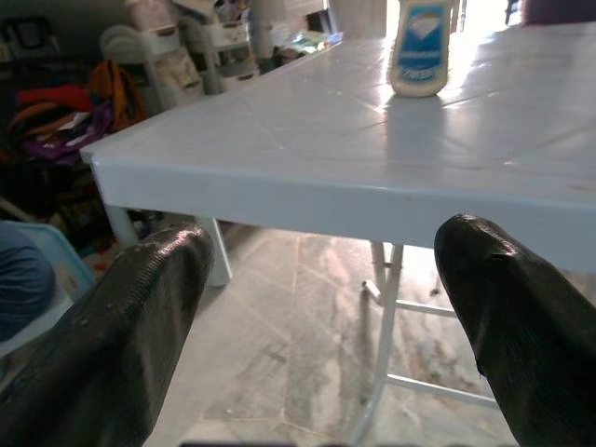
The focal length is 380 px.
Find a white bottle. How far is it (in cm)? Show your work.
Location: (421, 48)
Opposite edges: (394, 46), (448, 49)
Span in pixels = √((448 - 394)² + (49 - 46)²) = 54 px
Actual span ≈ 5.0 cm
Depth = focal length · actual span / span in pixels = 380 · 5.0 / 54 = 35.2 cm
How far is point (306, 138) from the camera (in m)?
0.311
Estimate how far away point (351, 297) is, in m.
1.209
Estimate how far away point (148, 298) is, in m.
0.066
